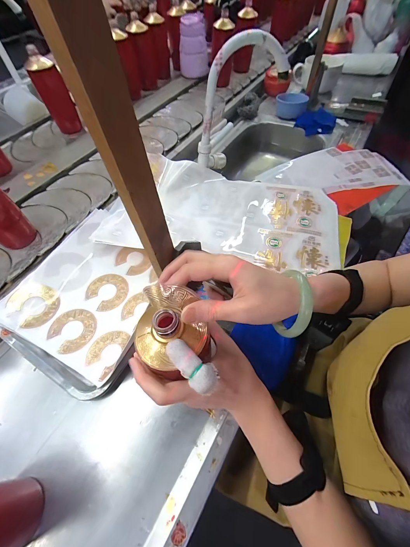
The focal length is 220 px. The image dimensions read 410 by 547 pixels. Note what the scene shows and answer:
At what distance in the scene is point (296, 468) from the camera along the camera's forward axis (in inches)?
9.78

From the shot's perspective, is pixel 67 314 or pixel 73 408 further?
pixel 67 314

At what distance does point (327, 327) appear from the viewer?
294mm

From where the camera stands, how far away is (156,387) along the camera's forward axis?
220 millimetres

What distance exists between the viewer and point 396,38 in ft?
3.657

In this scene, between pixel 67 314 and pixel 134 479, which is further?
pixel 67 314

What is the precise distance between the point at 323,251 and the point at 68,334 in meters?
0.540

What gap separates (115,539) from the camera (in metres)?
0.276

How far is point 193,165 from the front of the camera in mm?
614

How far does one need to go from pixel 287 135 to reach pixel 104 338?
91.7 cm

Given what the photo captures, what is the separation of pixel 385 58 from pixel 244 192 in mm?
1250

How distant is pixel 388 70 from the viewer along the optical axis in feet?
3.670

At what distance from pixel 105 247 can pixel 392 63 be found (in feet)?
5.415

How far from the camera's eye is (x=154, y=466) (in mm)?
316

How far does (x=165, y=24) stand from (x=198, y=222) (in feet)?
2.937

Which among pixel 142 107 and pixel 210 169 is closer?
pixel 210 169

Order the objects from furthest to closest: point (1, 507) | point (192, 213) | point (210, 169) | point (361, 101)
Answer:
point (361, 101) > point (210, 169) > point (192, 213) > point (1, 507)

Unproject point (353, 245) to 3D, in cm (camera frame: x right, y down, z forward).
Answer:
(72.1, -13.4, 107.0)

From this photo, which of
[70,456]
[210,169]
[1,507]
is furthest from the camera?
[210,169]

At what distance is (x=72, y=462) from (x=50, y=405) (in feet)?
0.312

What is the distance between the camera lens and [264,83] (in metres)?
0.993

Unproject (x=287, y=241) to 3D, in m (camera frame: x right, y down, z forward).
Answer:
(0.188, -0.074, 0.502)

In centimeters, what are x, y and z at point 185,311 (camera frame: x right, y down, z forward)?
(-1.8, 3.6, 20.9)
